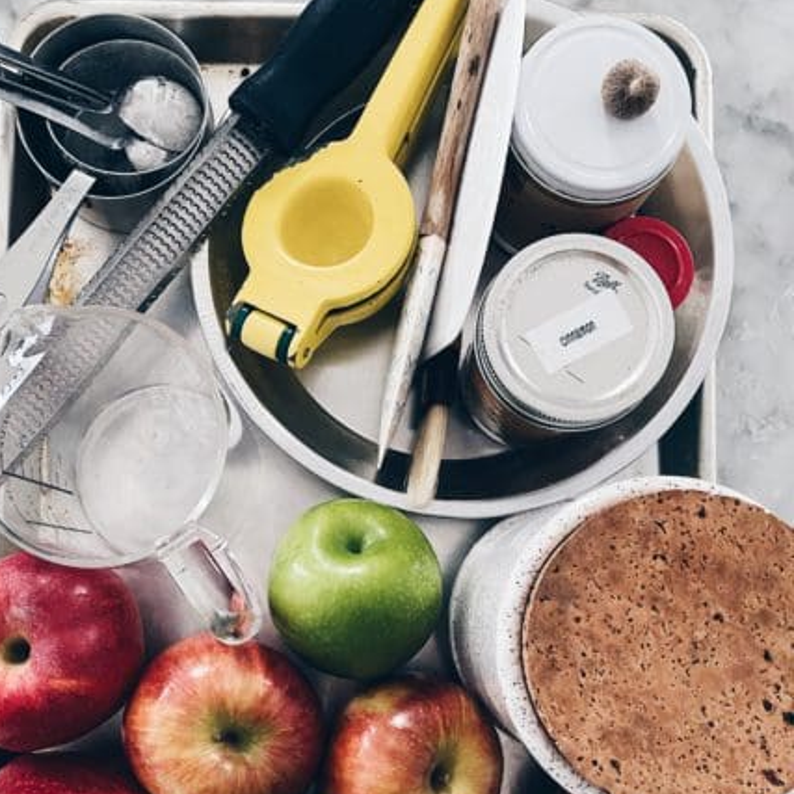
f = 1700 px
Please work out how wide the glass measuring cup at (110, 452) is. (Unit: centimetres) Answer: That'd be about 10.9 cm.
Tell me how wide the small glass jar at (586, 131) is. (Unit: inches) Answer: Best guess: 2.6 in.
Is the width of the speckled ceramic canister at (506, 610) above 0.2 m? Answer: no
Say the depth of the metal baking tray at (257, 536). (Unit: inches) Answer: Approximately 28.6 in.
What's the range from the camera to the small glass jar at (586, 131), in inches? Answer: It's roughly 26.5 in from the lens.
